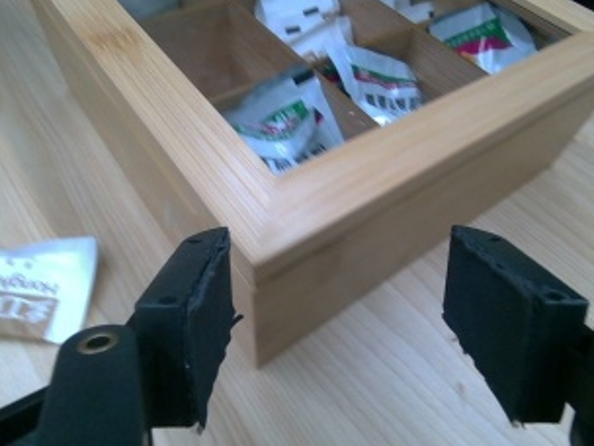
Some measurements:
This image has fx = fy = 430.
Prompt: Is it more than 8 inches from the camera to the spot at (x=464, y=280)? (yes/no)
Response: No

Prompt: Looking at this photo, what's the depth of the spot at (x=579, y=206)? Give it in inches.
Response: 10.0

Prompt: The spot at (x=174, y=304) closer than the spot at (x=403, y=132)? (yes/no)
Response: Yes

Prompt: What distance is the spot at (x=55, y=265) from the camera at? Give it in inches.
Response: 7.9

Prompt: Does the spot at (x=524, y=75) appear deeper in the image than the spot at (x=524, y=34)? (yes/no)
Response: No

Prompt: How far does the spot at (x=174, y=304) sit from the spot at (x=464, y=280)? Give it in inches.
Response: 2.4

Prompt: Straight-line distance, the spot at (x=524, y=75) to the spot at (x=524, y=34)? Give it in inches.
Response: 2.8

